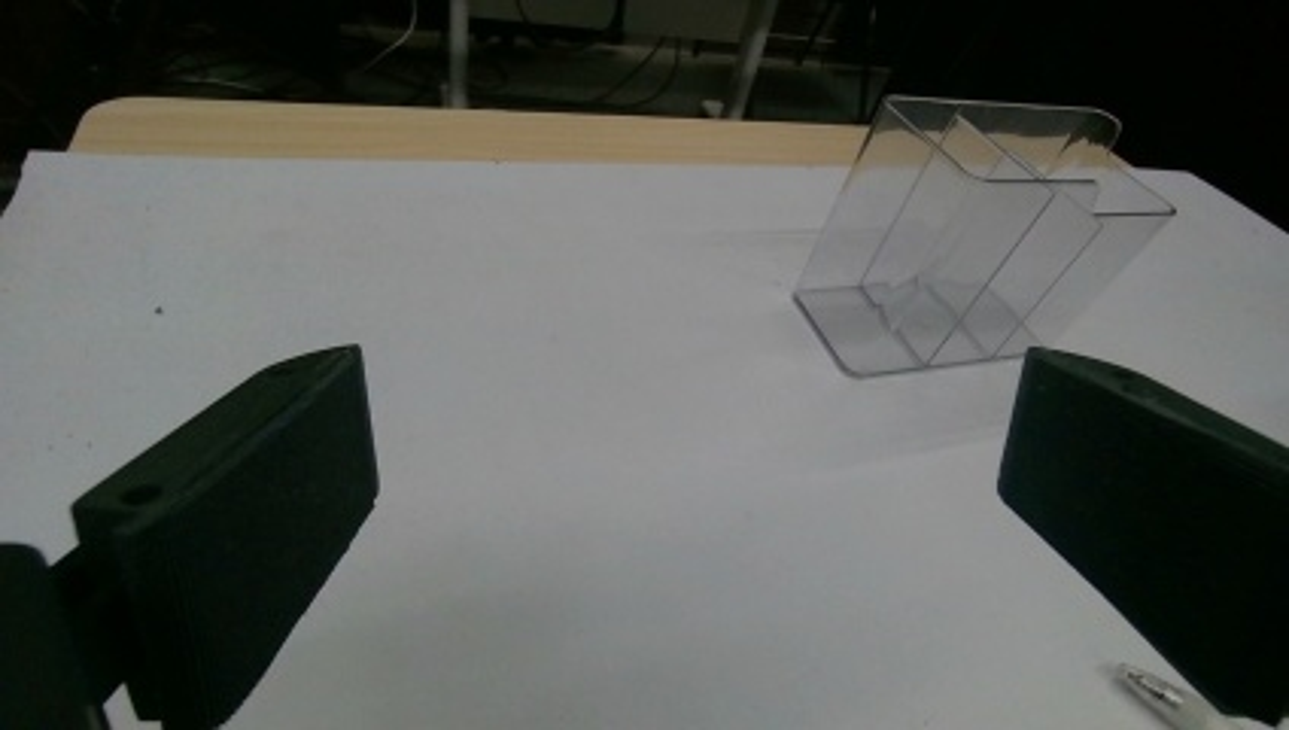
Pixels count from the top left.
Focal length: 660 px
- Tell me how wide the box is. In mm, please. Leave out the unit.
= 139
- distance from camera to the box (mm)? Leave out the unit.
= 260
